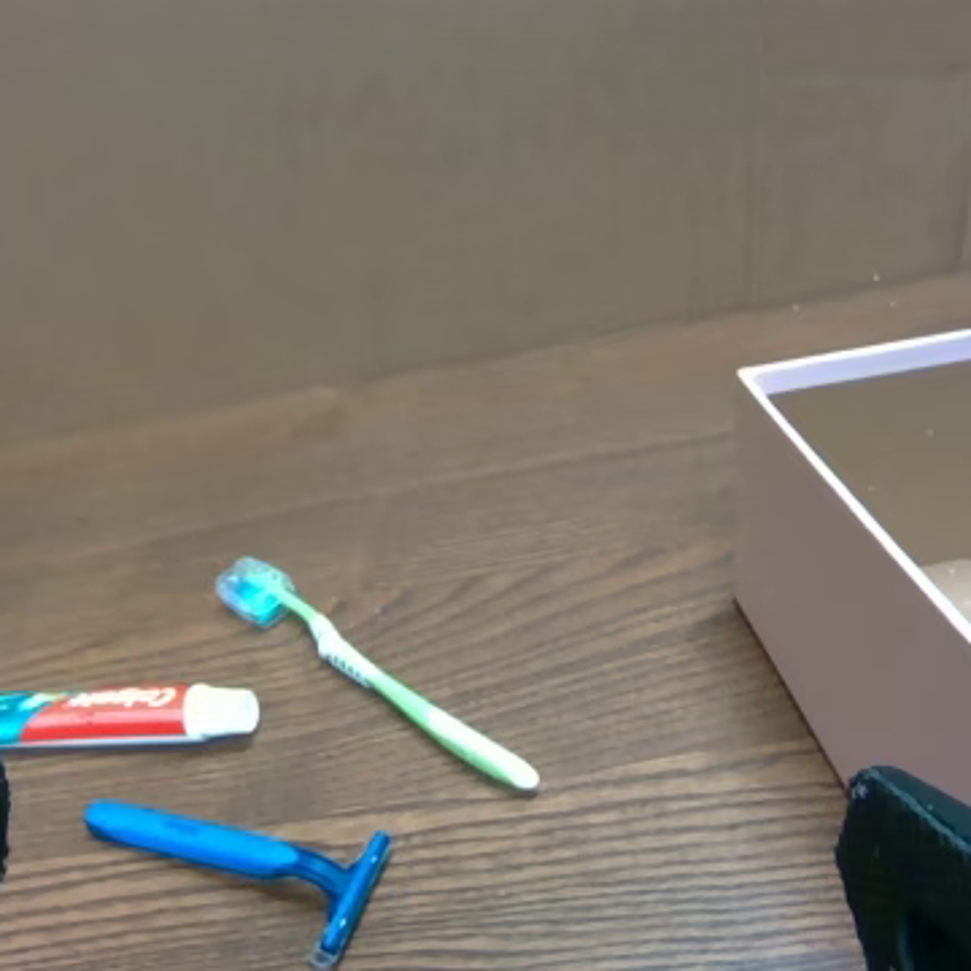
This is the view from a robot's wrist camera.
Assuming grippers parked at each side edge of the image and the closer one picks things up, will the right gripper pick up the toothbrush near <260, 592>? No.
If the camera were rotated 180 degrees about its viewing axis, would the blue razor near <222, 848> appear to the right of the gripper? Yes.
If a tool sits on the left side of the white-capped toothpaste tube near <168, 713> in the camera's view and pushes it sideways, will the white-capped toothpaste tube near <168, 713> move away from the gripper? No.
